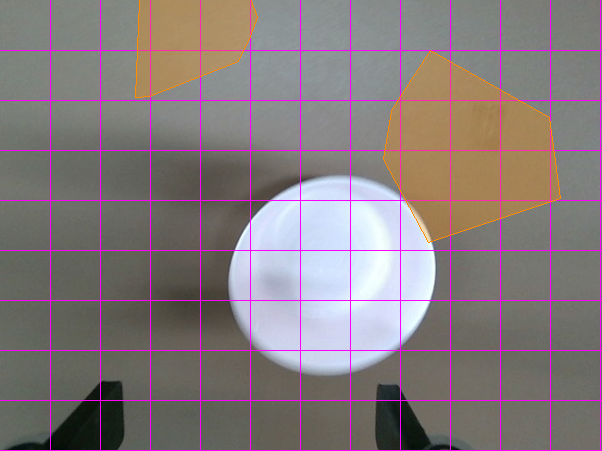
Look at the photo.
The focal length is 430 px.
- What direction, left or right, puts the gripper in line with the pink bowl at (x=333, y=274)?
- Right
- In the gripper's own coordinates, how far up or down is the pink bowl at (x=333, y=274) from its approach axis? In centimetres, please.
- Up by 2.1 centimetres
